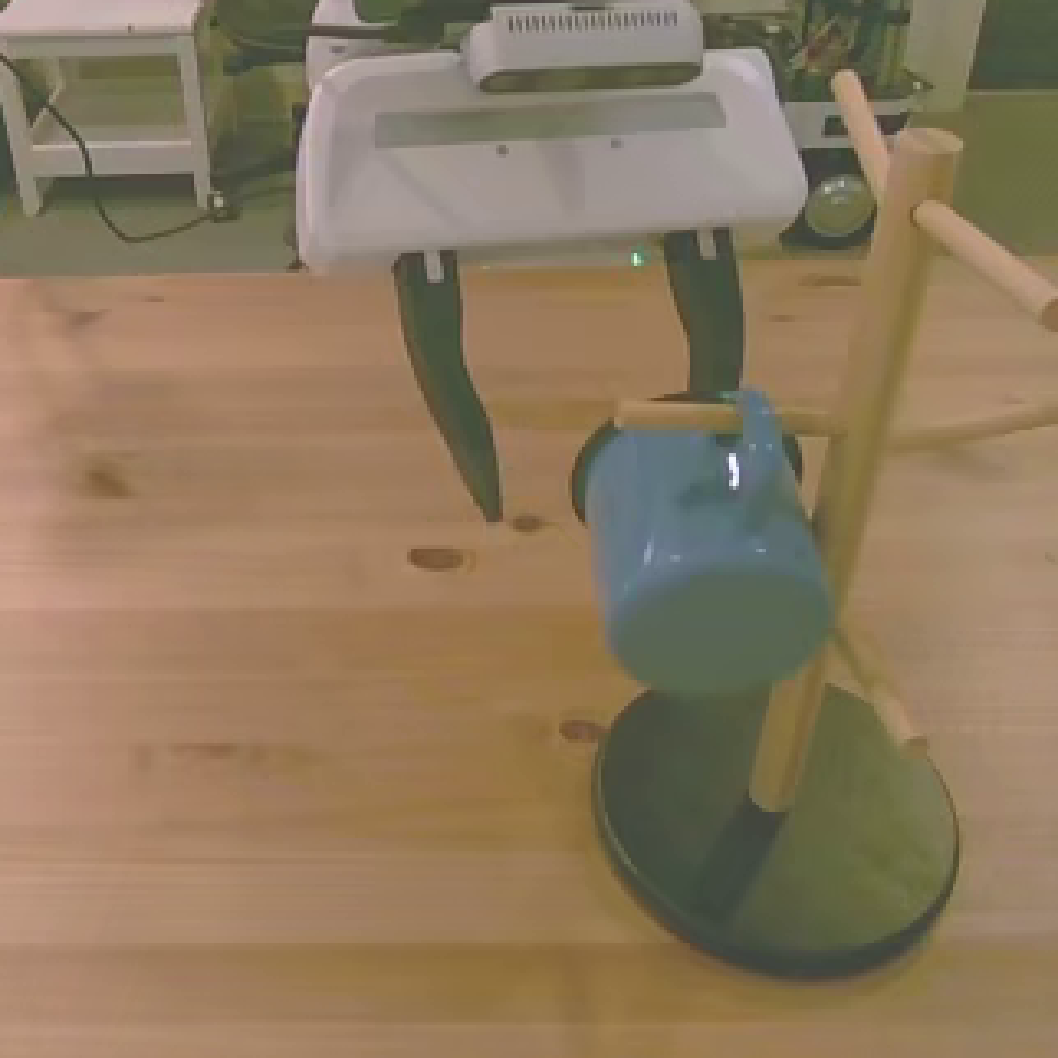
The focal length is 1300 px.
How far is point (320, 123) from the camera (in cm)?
47.9
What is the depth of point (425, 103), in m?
0.496
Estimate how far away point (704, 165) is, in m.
0.505
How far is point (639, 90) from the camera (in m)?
0.512
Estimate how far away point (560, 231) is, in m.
0.520
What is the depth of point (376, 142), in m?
0.486
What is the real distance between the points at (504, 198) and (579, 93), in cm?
5.8
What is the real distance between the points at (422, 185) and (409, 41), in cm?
5.5
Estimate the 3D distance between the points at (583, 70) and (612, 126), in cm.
2.5
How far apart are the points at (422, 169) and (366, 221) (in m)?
0.031
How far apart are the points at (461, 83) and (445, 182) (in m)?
0.042
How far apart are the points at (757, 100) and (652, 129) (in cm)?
4.7
